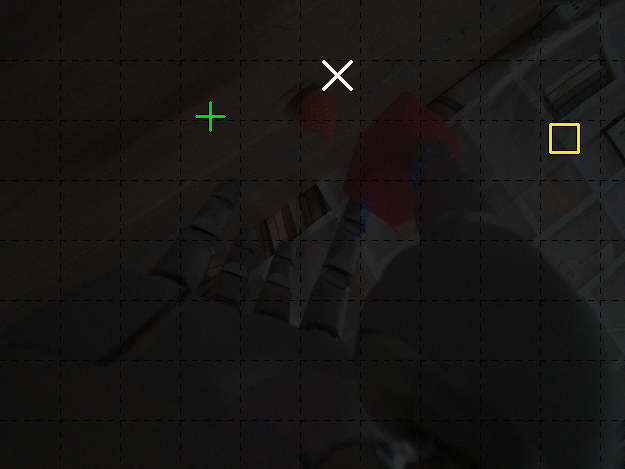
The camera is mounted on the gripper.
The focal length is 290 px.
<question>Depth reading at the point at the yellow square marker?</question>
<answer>approx. 66.1 cm</answer>
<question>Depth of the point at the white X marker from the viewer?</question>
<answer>approx. 31.2 cm</answer>
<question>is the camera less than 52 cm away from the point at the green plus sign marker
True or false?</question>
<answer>true</answer>
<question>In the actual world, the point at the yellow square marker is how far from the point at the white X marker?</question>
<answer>approx. 64.1 cm</answer>
